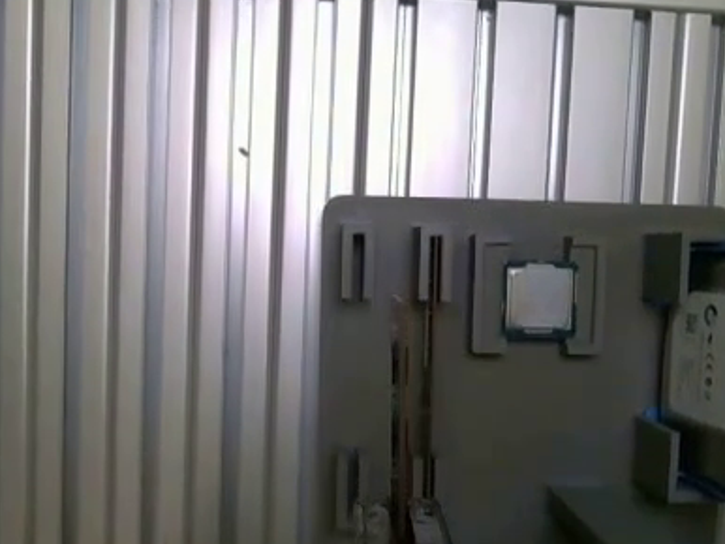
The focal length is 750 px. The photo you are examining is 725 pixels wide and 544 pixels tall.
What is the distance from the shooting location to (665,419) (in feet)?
1.183

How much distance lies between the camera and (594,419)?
37.1 cm

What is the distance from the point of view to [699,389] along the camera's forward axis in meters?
0.335

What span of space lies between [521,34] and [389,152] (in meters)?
0.087

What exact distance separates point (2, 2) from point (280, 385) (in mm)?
230

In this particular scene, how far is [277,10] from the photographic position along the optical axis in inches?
14.47

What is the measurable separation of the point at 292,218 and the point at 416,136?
0.074m

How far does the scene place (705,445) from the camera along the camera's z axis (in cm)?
32.8

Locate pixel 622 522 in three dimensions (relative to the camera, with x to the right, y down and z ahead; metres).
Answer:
(0.115, 0.111, 0.325)

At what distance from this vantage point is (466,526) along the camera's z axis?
0.367 meters

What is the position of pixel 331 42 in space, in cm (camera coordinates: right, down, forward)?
(-1.5, -11.2, 37.0)

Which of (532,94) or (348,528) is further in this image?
(532,94)

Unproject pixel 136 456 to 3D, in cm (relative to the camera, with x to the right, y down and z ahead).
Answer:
(-11.3, 9.3, 36.3)

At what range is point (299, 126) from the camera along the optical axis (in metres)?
0.369

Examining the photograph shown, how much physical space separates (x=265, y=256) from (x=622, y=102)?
194mm

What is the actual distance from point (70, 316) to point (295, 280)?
4.43 inches

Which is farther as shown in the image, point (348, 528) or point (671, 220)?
point (671, 220)

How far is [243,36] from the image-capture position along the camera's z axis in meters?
0.367

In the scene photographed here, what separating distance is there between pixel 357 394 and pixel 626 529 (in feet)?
0.444

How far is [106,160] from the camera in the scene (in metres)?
0.362
